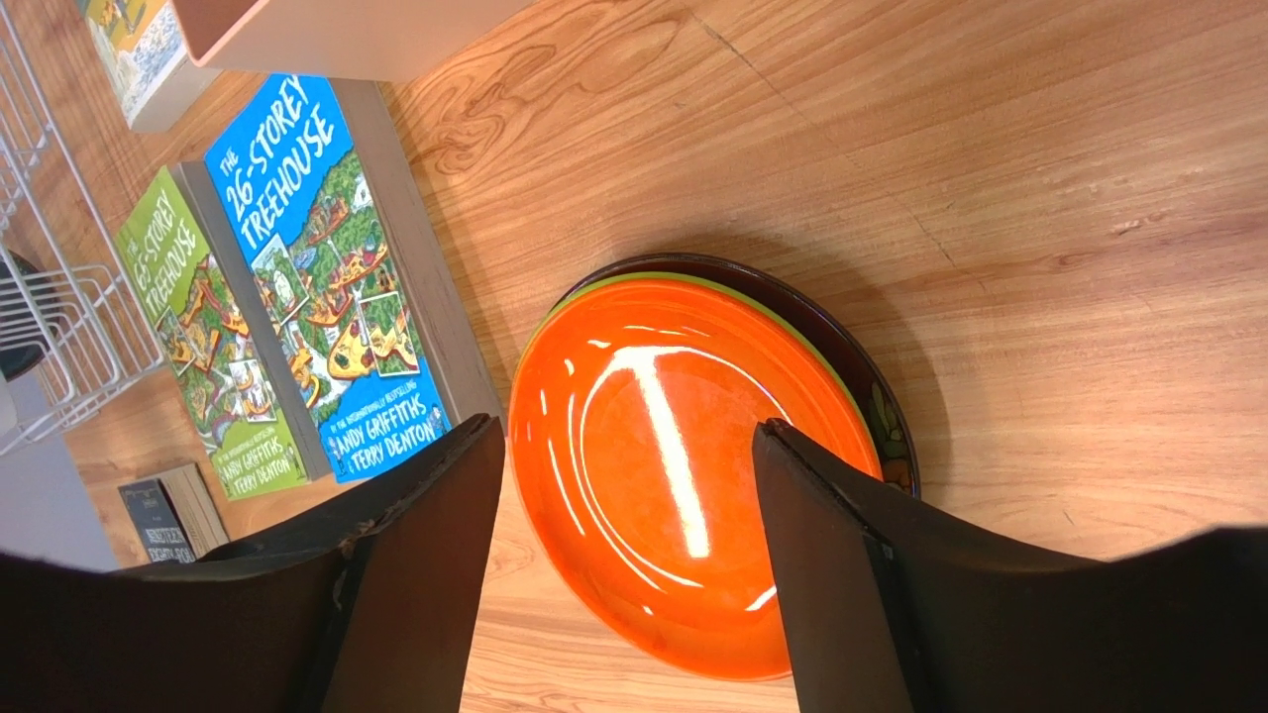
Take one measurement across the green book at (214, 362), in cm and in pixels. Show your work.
Physical size ≈ 19.6 cm
Endpoints: (141, 199), (272, 490)
Size in pixels = sqrt((272 - 141)^2 + (490 - 199)^2) = 319 px
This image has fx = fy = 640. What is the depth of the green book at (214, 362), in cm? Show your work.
Distance = focal length * physical size / size in pixels = 640 * 19.6 / 319 = 39.3 cm
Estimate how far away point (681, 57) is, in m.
0.21
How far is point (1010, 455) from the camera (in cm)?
19.4
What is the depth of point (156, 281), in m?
0.41
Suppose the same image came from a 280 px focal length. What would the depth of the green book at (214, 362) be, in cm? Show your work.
Distance = focal length * physical size / size in pixels = 280 * 19.6 / 319 = 17.2 cm
